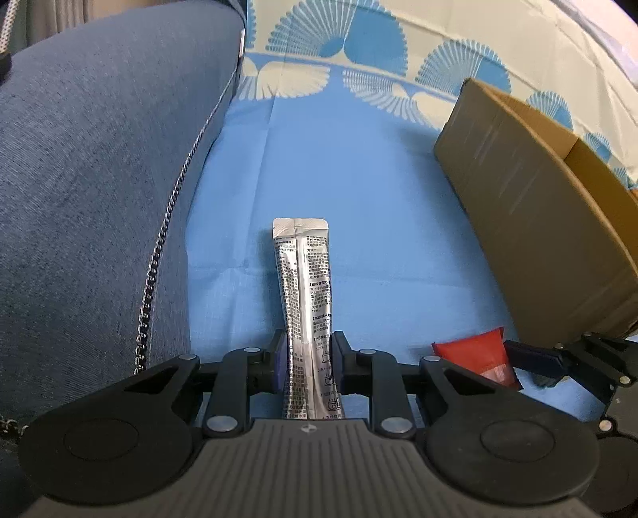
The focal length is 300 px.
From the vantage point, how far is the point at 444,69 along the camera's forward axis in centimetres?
48.1

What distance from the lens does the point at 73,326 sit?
0.268 feet

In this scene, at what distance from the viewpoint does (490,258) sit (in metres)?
0.27

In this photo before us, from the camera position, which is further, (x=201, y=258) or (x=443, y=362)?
(x=201, y=258)

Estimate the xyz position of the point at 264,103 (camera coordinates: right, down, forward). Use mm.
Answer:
(-71, -247, 398)

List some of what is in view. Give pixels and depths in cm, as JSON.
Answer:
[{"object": "packet", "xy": [478, 358], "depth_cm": 17.1}, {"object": "dark blue cushion", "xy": [99, 179], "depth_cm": 9.9}, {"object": "long silver stick sachet", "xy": [304, 295], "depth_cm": 17.1}, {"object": "blue sheet", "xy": [359, 179], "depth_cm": 30.8}, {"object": "cardboard box", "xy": [530, 207], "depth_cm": 20.9}]

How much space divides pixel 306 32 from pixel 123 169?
19.71 inches

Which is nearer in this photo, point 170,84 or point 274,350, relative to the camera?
point 274,350

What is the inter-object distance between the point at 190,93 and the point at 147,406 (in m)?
0.24

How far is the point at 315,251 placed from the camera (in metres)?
0.19

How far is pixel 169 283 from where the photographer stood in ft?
0.57

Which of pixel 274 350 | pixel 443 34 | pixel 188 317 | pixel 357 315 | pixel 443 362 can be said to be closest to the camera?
pixel 443 362

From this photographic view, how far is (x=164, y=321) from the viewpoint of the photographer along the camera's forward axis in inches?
6.08

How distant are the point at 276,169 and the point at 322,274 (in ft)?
0.54

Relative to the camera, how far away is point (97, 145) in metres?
0.10

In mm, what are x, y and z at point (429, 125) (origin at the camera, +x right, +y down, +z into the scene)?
(207, -245, 449)

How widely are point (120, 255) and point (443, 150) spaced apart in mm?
395

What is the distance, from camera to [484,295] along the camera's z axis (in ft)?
0.79
